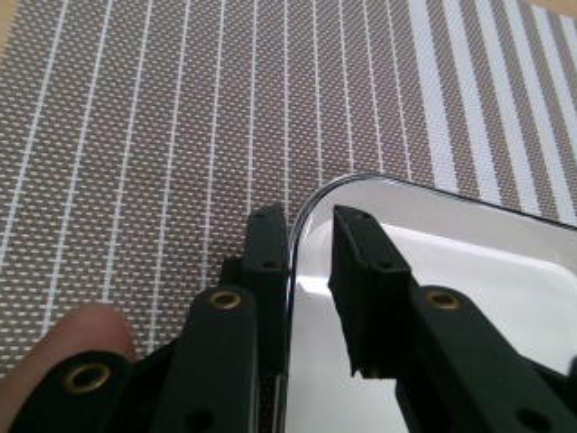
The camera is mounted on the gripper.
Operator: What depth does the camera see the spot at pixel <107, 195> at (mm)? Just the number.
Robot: 109
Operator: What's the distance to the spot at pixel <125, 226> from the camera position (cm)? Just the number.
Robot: 10.8
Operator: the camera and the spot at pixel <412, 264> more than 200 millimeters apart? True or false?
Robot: false
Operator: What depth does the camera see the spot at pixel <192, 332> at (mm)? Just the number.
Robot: 61
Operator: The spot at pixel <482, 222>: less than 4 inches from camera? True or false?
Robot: false
